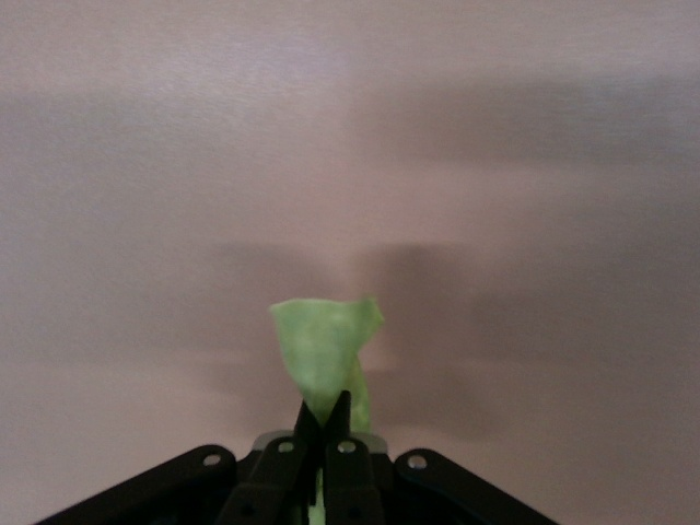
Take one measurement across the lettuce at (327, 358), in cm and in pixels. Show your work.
Physical size ≈ 4.0 cm
Opposite edges: (326, 299), (328, 418)
Size in pixels = √((328 − 326)² + (418 − 299)²) = 119 px
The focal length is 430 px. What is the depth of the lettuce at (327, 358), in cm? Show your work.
Distance from the camera = focal length × physical size / size in pixels = 430 × 4.0 / 119 = 14.5 cm
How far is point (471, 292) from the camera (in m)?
0.200
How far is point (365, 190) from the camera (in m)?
0.188
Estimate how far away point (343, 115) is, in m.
0.178
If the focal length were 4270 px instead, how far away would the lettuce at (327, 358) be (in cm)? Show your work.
Distance from the camera = focal length × physical size / size in pixels = 4270 × 4.0 / 119 = 143.5 cm
